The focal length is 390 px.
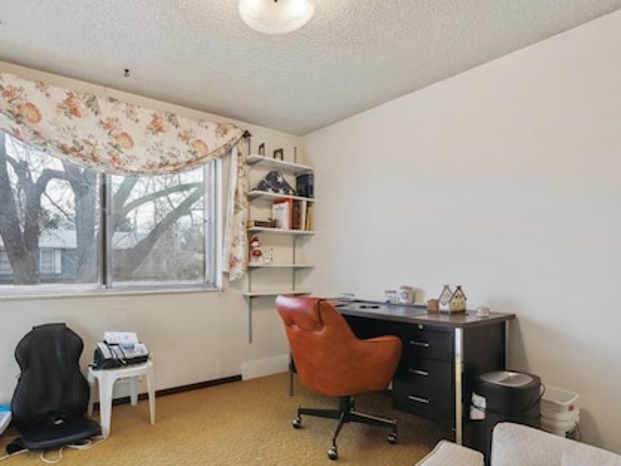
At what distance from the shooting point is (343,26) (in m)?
2.21

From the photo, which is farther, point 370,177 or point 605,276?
point 370,177

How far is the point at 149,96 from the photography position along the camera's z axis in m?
2.95

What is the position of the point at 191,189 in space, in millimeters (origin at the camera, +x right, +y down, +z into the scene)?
(-1062, -371, 3292)

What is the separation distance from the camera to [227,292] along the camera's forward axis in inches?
132

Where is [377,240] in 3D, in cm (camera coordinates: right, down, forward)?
(53, 7, 331)

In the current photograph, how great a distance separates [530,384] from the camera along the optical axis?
2.03 meters

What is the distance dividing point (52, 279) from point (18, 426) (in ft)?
3.12

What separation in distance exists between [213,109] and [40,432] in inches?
104

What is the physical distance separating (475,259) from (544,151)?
2.47 feet

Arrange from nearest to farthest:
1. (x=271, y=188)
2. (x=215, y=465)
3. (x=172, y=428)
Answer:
1. (x=215, y=465)
2. (x=172, y=428)
3. (x=271, y=188)

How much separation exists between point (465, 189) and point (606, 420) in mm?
1511

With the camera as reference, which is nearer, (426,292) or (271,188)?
(426,292)

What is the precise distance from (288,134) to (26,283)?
104 inches

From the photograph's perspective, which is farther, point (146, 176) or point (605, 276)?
point (146, 176)

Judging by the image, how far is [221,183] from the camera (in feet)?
11.1

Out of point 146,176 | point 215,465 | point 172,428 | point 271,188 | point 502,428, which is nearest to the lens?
point 502,428

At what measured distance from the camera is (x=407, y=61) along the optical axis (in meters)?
2.66

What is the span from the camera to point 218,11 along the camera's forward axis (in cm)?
200

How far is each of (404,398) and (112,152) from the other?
2555 millimetres

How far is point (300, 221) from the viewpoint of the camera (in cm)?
379

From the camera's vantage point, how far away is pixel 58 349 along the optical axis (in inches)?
89.2

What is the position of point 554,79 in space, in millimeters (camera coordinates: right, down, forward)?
(1372, -869, 2456)
